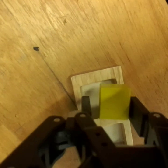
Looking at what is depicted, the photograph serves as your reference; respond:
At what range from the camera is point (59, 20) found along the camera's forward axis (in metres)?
0.172

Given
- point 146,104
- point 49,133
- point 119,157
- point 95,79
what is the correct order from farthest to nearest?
point 146,104 → point 95,79 → point 49,133 → point 119,157

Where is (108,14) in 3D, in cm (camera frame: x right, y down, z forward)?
(2.5, -7.2, 17.8)

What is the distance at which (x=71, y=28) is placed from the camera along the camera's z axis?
175 mm

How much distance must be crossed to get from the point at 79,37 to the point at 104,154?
0.128 m

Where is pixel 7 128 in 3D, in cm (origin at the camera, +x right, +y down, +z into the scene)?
(-8.3, 4.8, 18.3)

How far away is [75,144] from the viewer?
12.1cm

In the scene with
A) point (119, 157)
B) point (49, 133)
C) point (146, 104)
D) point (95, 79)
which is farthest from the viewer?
point (146, 104)

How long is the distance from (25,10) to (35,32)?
0.022m

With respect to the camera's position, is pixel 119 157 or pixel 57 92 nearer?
pixel 119 157

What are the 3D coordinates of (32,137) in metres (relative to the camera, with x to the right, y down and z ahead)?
(-0.030, 0.031, 0.099)

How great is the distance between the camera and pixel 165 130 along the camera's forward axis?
10.2cm

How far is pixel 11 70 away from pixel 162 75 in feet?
0.546

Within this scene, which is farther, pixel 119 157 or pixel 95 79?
pixel 95 79

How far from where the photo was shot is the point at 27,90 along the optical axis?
0.588ft

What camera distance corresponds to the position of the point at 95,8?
17.5 cm

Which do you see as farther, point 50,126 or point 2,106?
point 2,106

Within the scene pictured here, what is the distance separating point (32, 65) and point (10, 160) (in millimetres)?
111

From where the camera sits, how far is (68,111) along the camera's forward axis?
0.190 m

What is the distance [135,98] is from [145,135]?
0.038 m

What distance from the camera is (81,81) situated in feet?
0.568

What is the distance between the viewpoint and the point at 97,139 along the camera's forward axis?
0.092 m

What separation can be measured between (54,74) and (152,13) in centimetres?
12.2
